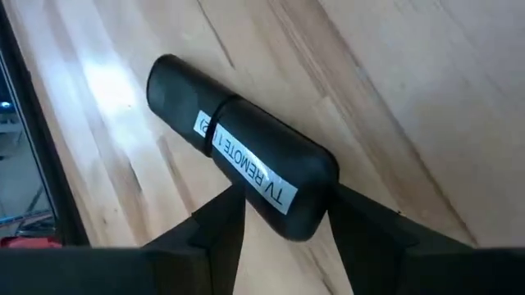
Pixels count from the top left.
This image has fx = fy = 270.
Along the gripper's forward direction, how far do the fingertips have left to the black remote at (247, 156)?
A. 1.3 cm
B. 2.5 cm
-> A
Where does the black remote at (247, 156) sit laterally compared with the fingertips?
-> 1.8 cm left
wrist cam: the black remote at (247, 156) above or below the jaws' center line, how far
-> 1.3 cm up
